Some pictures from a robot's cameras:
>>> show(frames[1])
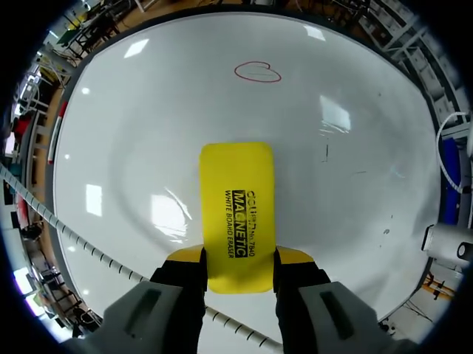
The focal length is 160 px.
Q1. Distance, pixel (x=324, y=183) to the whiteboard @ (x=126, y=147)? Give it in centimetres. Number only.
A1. 20.2

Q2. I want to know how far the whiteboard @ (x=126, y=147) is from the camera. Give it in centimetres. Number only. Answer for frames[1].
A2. 13.1

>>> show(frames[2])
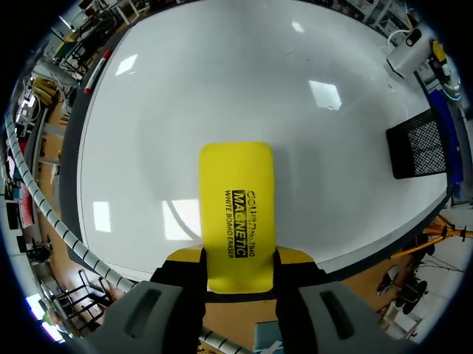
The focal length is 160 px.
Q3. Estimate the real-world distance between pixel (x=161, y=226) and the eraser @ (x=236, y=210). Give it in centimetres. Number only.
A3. 9.5

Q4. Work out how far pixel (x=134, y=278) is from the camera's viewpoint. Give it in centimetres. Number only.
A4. 13.3

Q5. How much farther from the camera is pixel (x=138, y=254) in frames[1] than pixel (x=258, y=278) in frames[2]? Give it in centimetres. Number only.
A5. 4.0

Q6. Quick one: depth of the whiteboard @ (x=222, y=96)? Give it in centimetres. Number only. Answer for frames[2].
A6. 14.7

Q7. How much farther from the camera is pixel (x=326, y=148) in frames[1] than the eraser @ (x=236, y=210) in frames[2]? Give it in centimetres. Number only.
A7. 3.9

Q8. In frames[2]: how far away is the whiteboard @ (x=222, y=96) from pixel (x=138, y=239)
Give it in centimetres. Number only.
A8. 18.1

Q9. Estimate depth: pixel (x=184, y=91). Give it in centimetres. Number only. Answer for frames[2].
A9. 14.9

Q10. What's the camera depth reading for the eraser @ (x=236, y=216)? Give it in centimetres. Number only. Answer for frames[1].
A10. 9.0

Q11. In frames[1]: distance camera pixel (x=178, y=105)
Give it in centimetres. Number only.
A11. 13.2

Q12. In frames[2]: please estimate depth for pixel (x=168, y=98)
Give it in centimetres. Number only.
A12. 14.9

